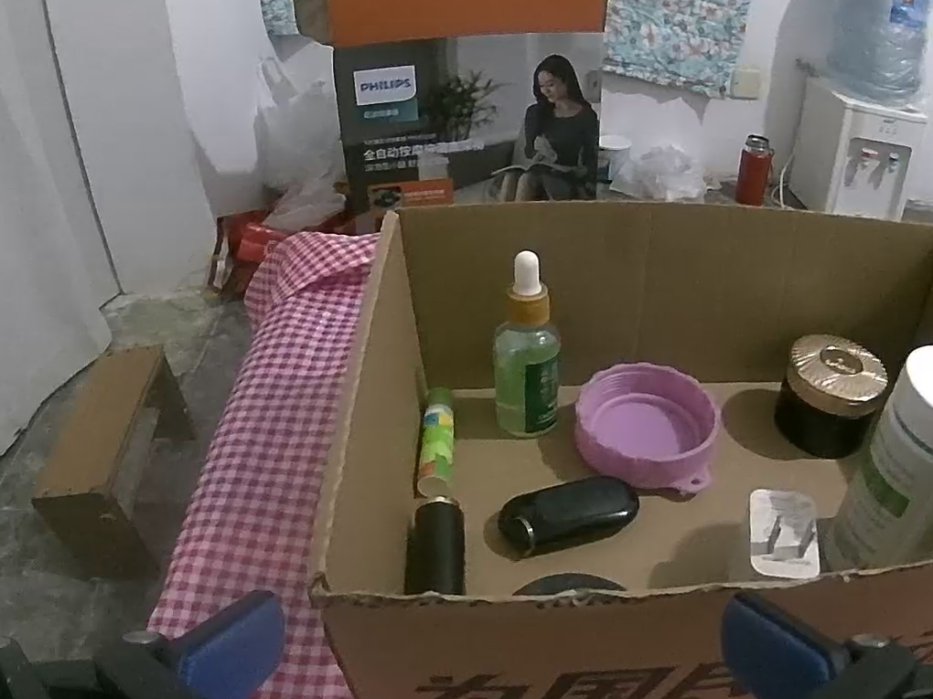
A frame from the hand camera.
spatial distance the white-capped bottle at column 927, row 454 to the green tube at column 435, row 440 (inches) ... 9
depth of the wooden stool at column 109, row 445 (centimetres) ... 77
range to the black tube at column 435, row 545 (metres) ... 0.30
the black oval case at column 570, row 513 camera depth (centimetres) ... 31
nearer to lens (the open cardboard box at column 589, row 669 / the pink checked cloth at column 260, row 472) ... open cardboard box
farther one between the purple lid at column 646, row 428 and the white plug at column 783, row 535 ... purple lid
